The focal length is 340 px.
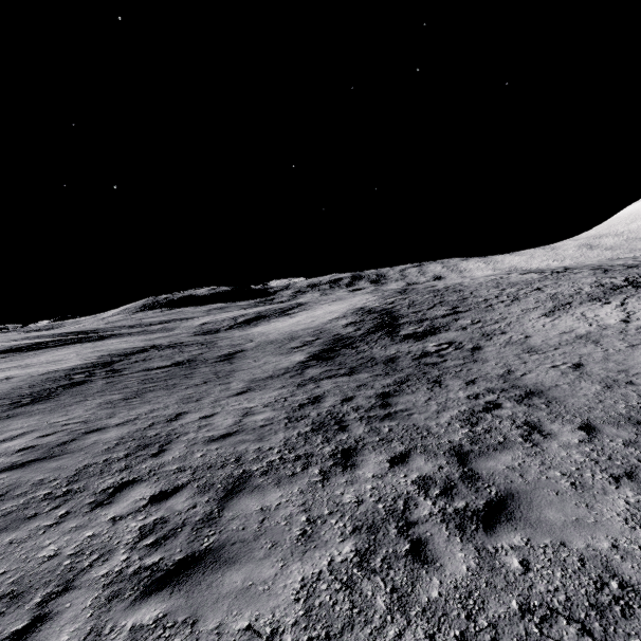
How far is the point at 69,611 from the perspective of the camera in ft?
11.8

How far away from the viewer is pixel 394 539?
13.9 ft

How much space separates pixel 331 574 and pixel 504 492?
293 cm

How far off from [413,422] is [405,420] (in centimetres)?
22

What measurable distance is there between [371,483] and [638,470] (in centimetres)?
422

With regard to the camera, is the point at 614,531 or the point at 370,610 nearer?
the point at 370,610

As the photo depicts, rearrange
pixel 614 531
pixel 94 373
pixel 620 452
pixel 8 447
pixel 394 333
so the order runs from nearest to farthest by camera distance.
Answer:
pixel 614 531
pixel 620 452
pixel 8 447
pixel 94 373
pixel 394 333

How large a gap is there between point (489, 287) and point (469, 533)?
36389mm

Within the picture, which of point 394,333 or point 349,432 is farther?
point 394,333

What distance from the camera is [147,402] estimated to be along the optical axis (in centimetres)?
1178

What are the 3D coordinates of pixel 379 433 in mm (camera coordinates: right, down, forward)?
(1328, 2554, 7645)

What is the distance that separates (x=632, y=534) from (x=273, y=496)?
469 centimetres

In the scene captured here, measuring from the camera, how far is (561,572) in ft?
11.7

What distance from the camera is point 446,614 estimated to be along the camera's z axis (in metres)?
3.22

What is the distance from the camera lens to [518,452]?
6.25 meters

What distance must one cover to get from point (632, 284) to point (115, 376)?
36.0 meters

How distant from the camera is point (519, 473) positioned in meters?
5.54

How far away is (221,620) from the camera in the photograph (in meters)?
3.34

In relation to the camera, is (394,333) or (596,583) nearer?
(596,583)

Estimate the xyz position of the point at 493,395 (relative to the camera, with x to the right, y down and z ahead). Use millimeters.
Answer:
(4961, 2153, 9657)

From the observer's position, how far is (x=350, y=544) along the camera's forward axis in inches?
166

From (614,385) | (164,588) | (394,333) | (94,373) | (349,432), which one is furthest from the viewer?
(394,333)

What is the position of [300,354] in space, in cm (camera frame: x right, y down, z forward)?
(-105, 188, 1825)
